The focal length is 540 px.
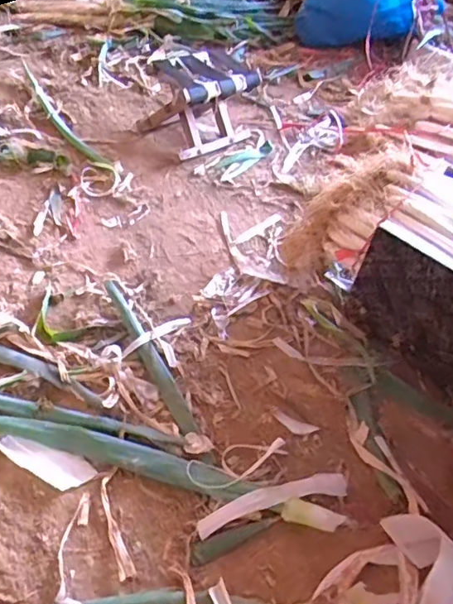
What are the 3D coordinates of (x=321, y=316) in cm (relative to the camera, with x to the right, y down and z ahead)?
(18.2, 2.7, 104.1)

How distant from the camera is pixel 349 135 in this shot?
4.580 feet

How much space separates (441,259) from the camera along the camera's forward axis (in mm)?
804

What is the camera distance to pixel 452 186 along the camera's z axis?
86.4 centimetres

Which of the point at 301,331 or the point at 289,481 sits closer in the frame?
the point at 289,481

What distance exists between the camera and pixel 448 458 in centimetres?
90.2

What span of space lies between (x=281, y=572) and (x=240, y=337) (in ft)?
1.304

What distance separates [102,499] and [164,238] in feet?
1.804

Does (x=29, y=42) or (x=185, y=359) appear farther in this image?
(x=29, y=42)

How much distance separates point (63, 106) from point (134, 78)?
0.771ft

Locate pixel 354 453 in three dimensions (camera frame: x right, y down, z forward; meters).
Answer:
(0.202, 0.241, 0.874)

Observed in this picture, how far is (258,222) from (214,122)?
1.112 ft

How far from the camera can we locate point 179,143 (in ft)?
4.528

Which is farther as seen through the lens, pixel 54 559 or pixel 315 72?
pixel 315 72

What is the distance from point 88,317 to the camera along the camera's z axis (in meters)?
0.981

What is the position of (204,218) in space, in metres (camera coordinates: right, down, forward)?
(-0.048, -0.185, 1.196)

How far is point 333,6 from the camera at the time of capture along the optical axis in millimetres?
1624

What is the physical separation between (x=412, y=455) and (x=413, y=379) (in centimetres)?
13.5

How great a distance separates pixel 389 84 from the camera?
147.6cm

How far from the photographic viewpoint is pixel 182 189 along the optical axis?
1.249 meters

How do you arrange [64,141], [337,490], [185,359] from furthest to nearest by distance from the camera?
[64,141]
[185,359]
[337,490]

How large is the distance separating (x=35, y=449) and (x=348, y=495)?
0.478 meters

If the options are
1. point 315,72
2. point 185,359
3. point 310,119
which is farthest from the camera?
point 315,72
